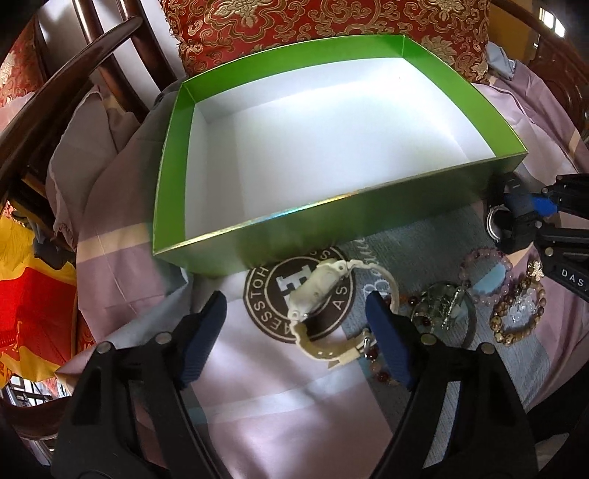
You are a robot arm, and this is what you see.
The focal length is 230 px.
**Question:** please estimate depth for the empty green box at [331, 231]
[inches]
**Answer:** 5.5 inches.

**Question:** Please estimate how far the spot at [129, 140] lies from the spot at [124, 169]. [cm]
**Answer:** 3.8 centimeters.

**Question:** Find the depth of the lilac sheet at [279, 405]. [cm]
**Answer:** 12.3 centimeters.

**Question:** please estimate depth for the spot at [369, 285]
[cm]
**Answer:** 15.1 centimeters.

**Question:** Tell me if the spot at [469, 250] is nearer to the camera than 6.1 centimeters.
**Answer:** No.

